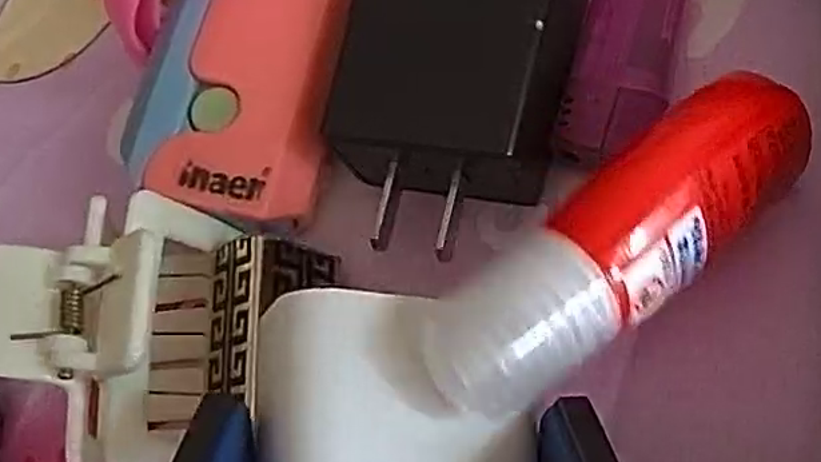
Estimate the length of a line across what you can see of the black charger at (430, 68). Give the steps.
Physical size ≈ 4.2 cm
Opposite edges: (340, 47), (564, 101)
Size in pixels = √((564 - 340)² + (101 - 47)²) = 230 px
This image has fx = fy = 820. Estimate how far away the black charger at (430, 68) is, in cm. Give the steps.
Distance from the camera = focal length · physical size / size in pixels = 820 · 4.2 / 230 = 15.0 cm
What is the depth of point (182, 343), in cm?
13.7
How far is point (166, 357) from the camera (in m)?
0.134
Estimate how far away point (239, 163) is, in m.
0.153
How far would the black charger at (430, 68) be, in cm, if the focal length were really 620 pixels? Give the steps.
Distance from the camera = focal length · physical size / size in pixels = 620 · 4.2 / 230 = 11.3 cm
